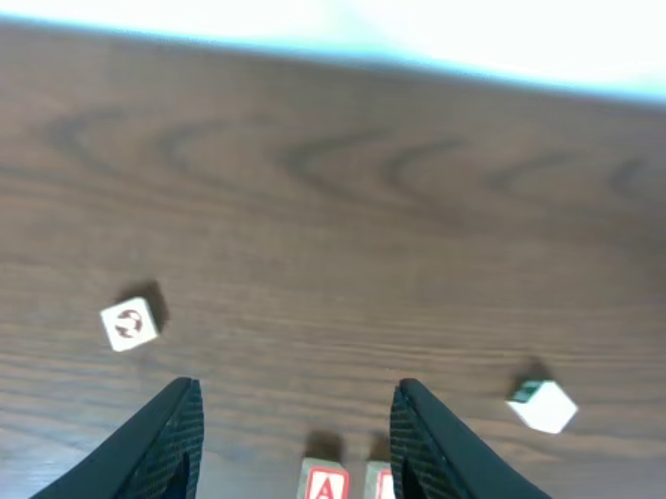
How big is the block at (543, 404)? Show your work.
True size ~ 4.3 cm
Edge pixels: (525, 423), (561, 387)
Size in pixels = sqrt((561 - 525)**2 + (423 - 387)**2) = 51 px
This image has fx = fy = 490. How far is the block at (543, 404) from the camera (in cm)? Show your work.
Distance from the camera = focal length * true size / size in pixels = 490 * 4.3 / 51 = 41.3 cm
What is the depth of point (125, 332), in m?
0.35
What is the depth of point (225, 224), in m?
0.41
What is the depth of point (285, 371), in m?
0.39
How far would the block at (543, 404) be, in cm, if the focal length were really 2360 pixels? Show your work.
Distance from the camera = focal length * true size / size in pixels = 2360 * 4.3 / 51 = 199.0 cm
